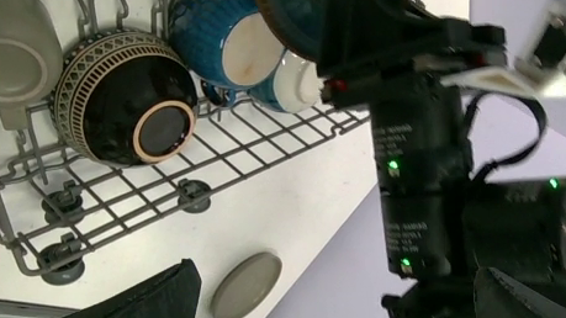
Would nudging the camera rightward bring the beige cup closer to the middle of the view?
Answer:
No
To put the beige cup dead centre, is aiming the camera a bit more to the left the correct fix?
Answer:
Yes
